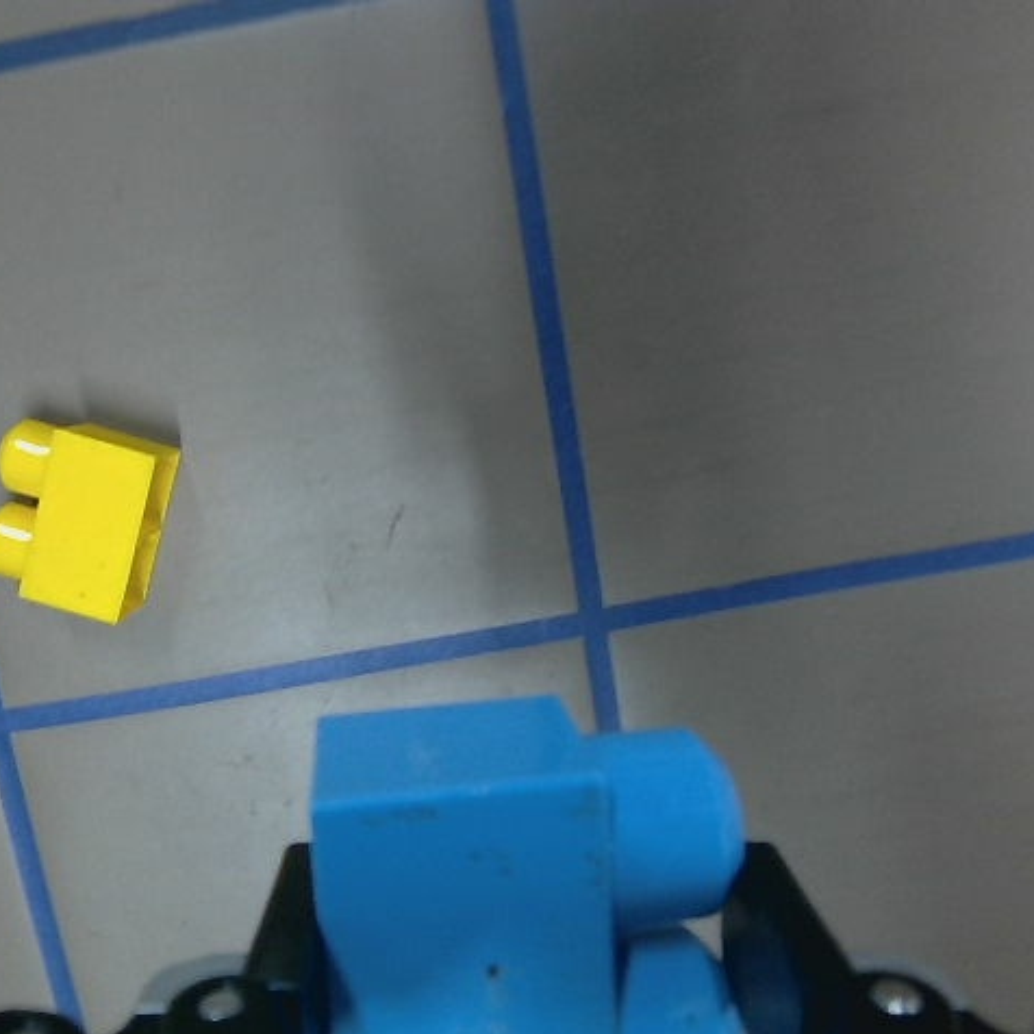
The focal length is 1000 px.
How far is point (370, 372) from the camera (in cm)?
38.5
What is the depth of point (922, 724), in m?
0.408
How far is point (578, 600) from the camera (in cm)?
39.9
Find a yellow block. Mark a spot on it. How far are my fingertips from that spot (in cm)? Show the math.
Where the fingertips would meet: at (539, 885), depth: about 16.0 cm
Yellow block: at (81, 548), depth: about 37.0 cm
Ahead = object depth - fingertip depth = 37.0 - 16.0 = 21.0 cm
Right of the fingertips: about -15.3 cm
Down from the fingertips: about -4.8 cm
Distance = sqrt(ahead^2 + right^2 + down^2) = sqrt(21.0^2 + (-15.3)^2 + (-4.8)^2) = 26.4 cm
